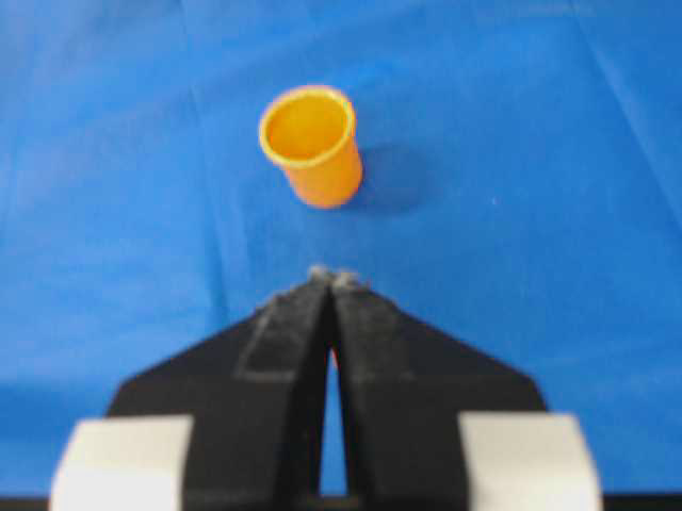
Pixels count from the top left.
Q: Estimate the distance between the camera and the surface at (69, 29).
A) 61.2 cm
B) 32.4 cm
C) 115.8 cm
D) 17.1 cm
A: A
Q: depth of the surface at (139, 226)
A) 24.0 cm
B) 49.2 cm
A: B
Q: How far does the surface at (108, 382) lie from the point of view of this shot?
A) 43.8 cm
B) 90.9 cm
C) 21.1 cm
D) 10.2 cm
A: A
